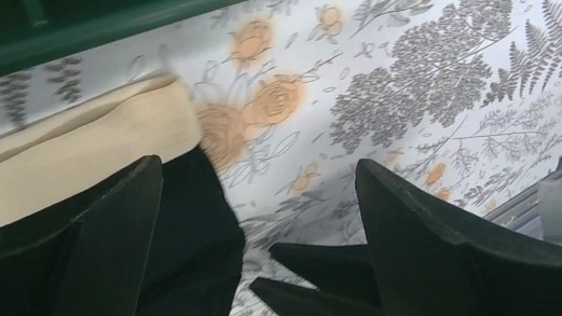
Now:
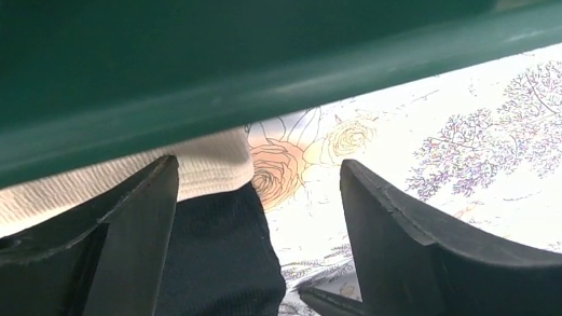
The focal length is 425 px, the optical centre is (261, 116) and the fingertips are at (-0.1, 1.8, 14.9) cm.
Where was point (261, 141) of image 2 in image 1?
[204, 106]
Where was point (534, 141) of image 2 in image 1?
[429, 94]
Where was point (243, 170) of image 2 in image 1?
[192, 134]
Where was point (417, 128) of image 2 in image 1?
[329, 88]
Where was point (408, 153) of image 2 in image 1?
[326, 110]
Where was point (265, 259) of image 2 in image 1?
[225, 217]
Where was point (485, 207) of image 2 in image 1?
[405, 156]
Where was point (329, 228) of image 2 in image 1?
[274, 183]
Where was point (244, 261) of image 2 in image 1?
[206, 220]
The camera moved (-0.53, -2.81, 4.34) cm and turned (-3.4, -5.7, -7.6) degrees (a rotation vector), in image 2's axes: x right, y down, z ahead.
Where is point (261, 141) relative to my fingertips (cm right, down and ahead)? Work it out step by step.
Match in image 1: (204, 106)
Lens distortion: small
With the camera's turn undone = (204, 106) rotated by (3.4, 5.7, 7.6) degrees = (250, 76)
Parallax in y = 76 - 141 = -65 px
Pixels from centre = 76 - 116 = -40 px
Depth = (focal length * move down - pixels from centre * move ahead) / parallax = (425 * (-2.81) - (-40) * 4.34) / (-65) = (-1194.25 - (-173.6)) / (-65) = -1020.65 / (-65) = 15.7 cm
Right of the camera = (x - centre x) * depth / focal length = (261 - 261) * 15.7 / 425 = 0.0 cm
Down from the camera = (y - centre y) * depth / focal length = (141 - 116) * 15.7 / 425 = 0.9 cm
From the fingertips = (right, down, depth) - fingertips = (0.0, 0.9, 15.7) - (-0.1, 1.8, 14.9) = (0.1, -0.9, 0.8) cm
Would the fingertips close on that exact spot? maybe
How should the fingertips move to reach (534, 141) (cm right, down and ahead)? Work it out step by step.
Match in image 1: (429, 94)
Lens distortion: small
With the camera's turn undone = (429, 94) rotated by (3.4, 5.7, 7.6) degrees = (484, 94)
Parallax in x = 484 - 534 = -50 px
Pixels from centre = 484 - 261 = 223 px
Depth = (focal length * move right - pixels from centre * move ahead) / parallax = (425 * (-0.53) - 223 * 4.34) / (-50) = (-225.25 - 967.82) / (-50) = -1193.07 / (-50) = 23.9 cm
Right of the camera: about 15.6 cm
Down from the camera: about 1.5 cm
From the fingertips = (right, down, depth) - fingertips = (15.6, 1.5, 23.9) - (-0.1, 1.8, 14.9) = (15.7, -0.3, 9.0) cm
Would the fingertips close on that exact spot? no
